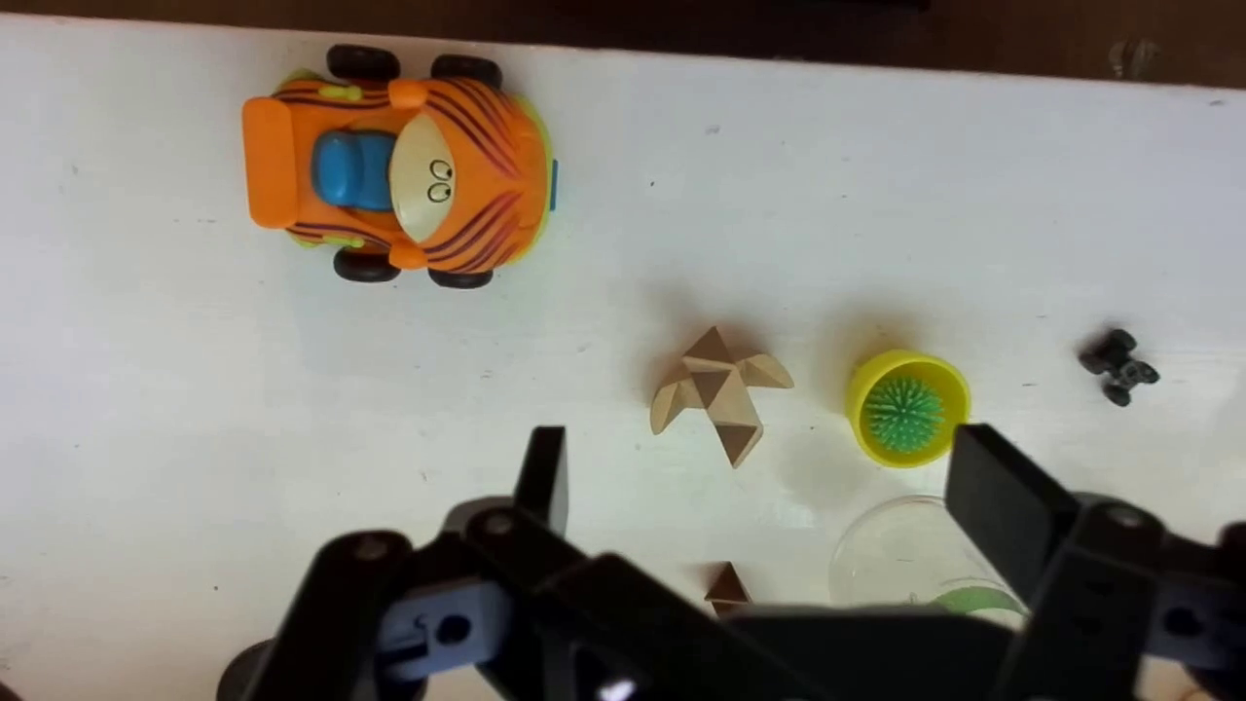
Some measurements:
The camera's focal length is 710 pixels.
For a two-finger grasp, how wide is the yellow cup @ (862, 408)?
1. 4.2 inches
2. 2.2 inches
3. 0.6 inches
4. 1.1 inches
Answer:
2. 2.2 inches
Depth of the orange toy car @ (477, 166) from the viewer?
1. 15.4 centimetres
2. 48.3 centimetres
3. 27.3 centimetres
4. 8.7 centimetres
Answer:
3. 27.3 centimetres
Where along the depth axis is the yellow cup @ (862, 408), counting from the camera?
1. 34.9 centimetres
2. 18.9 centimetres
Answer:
1. 34.9 centimetres
